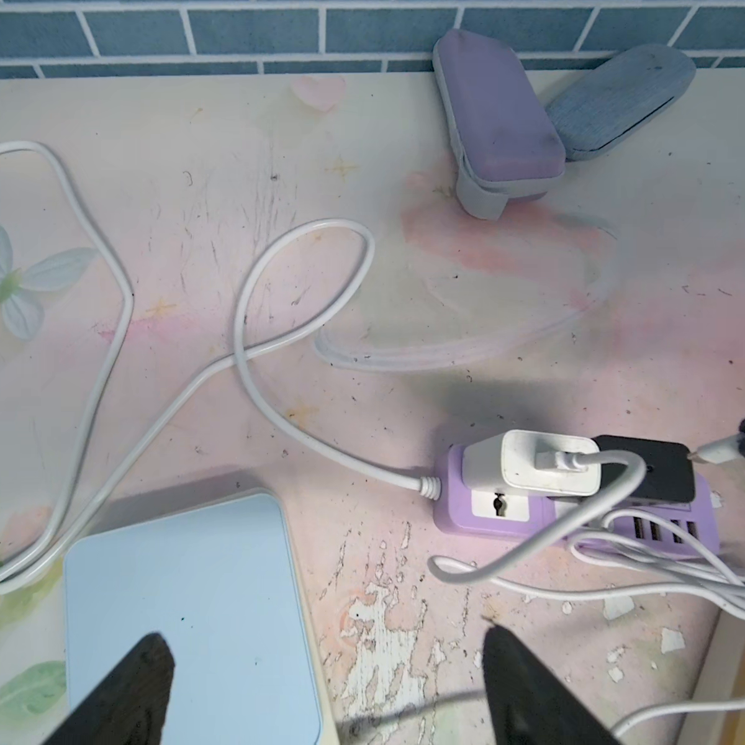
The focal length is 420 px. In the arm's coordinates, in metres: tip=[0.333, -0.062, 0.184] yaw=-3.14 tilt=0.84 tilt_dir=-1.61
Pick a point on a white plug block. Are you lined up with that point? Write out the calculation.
White plug block: pixel (502, 469)
Spot straight below the gripper: (314, 596)
Offset right in the picture ≈ 0.086 m
Offset up in the picture ≈ 0.054 m
Picture right, in the arm's axes = (cos(yaw), sin(yaw)) = (cos(-3.14), sin(-3.14)) = (-1.000, -0.002)
Picture up, in the arm's axes = (-sin(yaw), cos(yaw)) = (0.002, -1.000)
Move = offset right · picture right + offset up · picture up = 0.086 · (-1.000, -0.002) + 0.054 · (0.002, -1.000) = (-0.086, -0.054) m
New position = tip + move = (0.333, -0.062) + (-0.086, -0.054) = (0.247, -0.116) m
Distance to move = √((-0.086)² + (-0.054)²) = 0.102 m
Lined up (within 0.02 m)? 0.102 ≥ 0.02, so no
